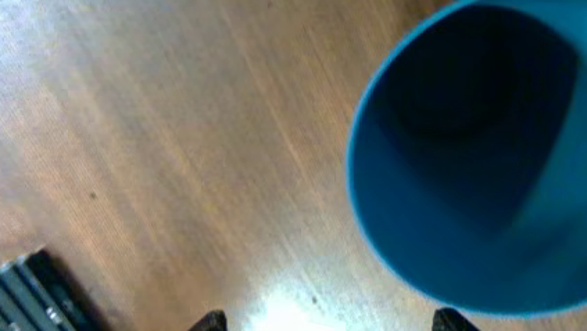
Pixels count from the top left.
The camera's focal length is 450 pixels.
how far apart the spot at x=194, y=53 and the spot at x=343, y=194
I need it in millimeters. 132
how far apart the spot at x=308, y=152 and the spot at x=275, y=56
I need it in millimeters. 64
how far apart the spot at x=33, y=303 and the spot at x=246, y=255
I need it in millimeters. 175
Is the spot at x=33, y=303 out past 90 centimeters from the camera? no
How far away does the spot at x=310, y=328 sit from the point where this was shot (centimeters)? 34.6
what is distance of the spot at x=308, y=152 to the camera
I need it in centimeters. 29.8
